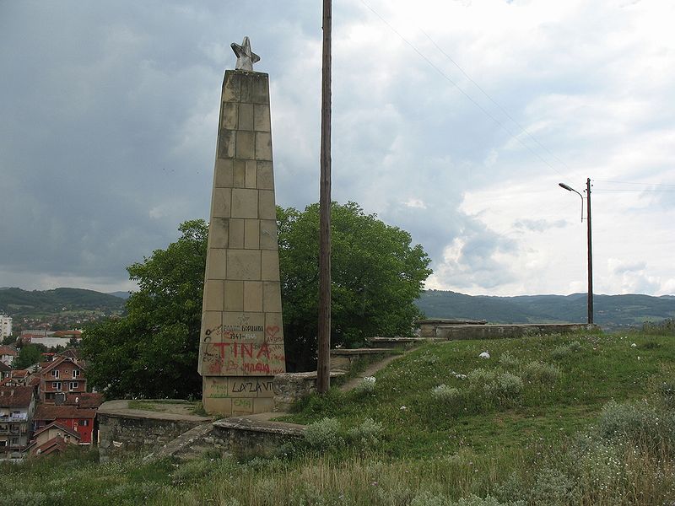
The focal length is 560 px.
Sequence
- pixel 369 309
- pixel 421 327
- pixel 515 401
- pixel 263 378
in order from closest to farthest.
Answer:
1. pixel 515 401
2. pixel 263 378
3. pixel 421 327
4. pixel 369 309

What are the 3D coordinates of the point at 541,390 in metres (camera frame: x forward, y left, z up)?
(10.45, -3.77, -2.54)

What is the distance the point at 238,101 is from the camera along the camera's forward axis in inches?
594

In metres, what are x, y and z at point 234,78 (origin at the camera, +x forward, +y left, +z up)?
(15.16, 2.75, 4.70)

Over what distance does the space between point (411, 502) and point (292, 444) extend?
4449 mm

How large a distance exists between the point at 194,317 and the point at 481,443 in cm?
1685

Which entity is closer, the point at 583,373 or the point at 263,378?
the point at 583,373

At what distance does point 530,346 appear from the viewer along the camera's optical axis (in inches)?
575

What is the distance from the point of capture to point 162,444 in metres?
13.6

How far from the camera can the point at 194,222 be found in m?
27.1

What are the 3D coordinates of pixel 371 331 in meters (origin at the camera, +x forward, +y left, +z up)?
(25.78, -1.56, -3.60)

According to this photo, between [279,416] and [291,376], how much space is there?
1038 millimetres

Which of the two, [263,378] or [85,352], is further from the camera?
[85,352]

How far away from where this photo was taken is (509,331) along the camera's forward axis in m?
18.5

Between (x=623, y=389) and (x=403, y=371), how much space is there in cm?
491

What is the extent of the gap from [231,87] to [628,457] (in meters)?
12.8

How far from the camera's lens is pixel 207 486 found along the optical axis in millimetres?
7746

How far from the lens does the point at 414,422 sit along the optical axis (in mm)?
9938

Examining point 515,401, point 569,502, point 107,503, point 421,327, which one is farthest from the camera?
point 421,327

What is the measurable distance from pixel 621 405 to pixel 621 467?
113 inches

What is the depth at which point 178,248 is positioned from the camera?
86.1ft

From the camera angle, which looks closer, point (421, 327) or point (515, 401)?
point (515, 401)

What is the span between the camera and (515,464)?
21.6 ft
